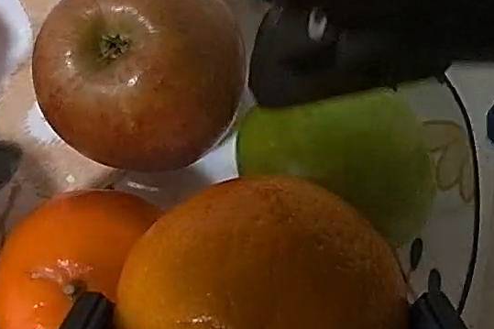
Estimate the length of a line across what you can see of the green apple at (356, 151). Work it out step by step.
Physical size ≈ 5.2 cm
Edges: (266, 109), (435, 189)
Size in pixels = √((435 − 266)² + (189 − 109)²) = 187 px
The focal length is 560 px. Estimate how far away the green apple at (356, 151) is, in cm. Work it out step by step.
Depth = focal length × physical size / size in pixels = 560 × 5.2 / 187 = 15.6 cm
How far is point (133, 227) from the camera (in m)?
0.142
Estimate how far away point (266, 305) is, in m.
0.092
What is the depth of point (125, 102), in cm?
13.7
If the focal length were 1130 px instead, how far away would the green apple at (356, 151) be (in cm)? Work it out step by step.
Depth = focal length × physical size / size in pixels = 1130 × 5.2 / 187 = 31.4 cm
